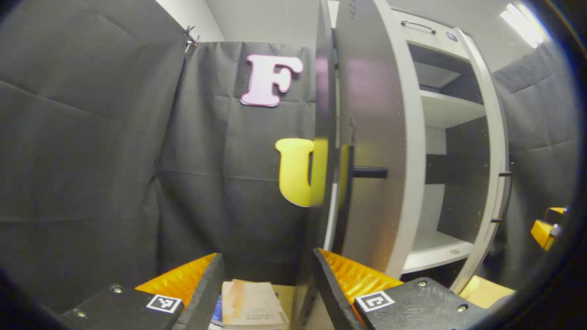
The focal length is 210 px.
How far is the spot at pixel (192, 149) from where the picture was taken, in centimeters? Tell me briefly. The spot at pixel (192, 149) lies at roughly 83.4 cm from the camera.
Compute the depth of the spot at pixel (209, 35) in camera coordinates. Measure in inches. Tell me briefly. The range from the camera to the spot at pixel (209, 35) is 73.3 in.
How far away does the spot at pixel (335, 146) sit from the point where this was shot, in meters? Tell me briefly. Measured from the camera, the spot at pixel (335, 146) is 0.388 m away.
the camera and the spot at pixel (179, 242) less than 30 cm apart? no
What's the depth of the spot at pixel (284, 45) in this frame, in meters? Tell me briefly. The estimated depth of the spot at pixel (284, 45) from the camera is 1.034 m.
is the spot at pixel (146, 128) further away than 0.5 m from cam yes
